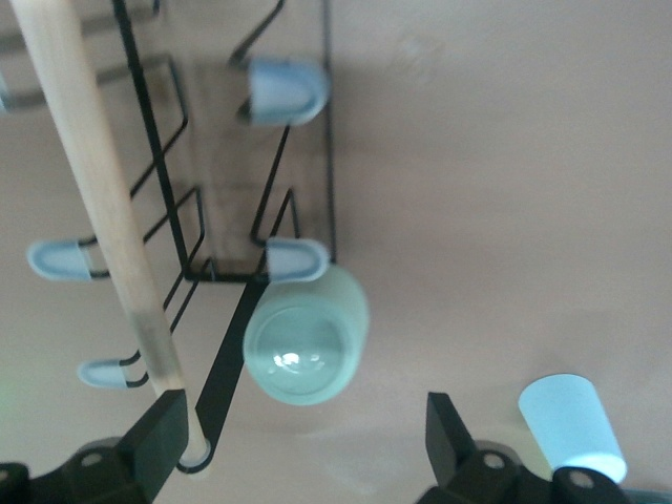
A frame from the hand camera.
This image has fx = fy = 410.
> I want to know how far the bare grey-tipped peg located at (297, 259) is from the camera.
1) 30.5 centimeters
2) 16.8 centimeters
2) 16.8 centimeters
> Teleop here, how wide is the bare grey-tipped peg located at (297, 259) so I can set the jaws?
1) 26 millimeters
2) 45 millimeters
1) 26 millimeters
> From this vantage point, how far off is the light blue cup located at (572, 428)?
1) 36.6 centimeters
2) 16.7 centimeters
1) 36.6 centimeters
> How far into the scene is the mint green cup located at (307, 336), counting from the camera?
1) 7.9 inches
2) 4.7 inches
1) 7.9 inches
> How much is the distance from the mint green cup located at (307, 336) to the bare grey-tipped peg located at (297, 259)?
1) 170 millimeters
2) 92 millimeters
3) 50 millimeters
3) 50 millimeters
